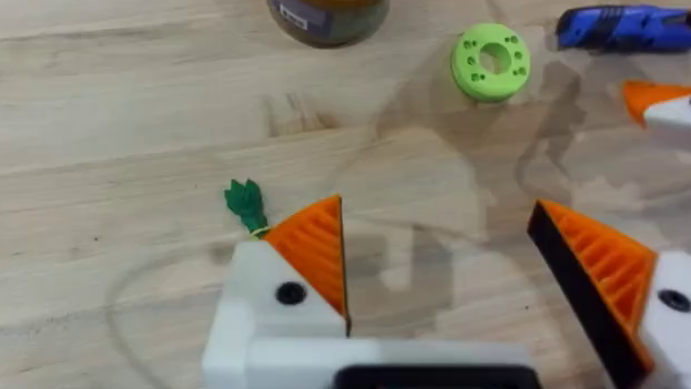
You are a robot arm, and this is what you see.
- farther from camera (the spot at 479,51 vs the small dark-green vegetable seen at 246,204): The spot at 479,51.
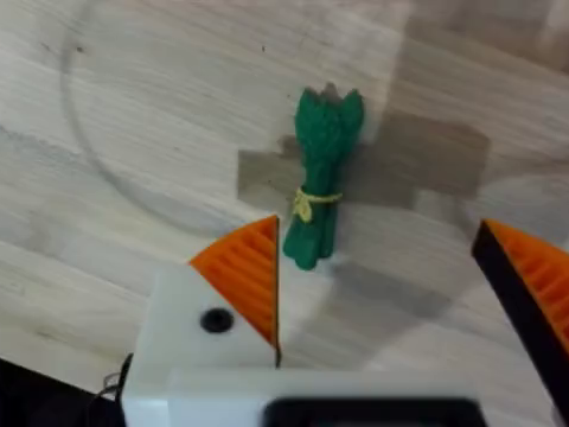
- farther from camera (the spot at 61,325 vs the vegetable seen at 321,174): The spot at 61,325.
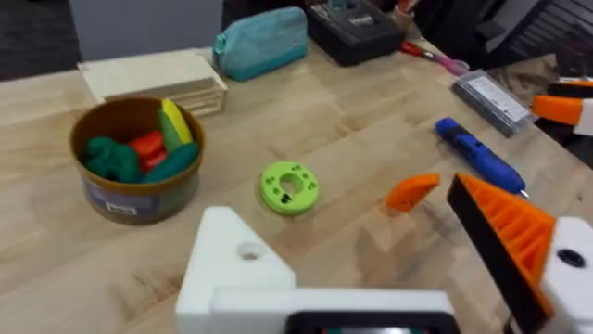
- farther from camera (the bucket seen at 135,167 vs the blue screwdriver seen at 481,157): The blue screwdriver.
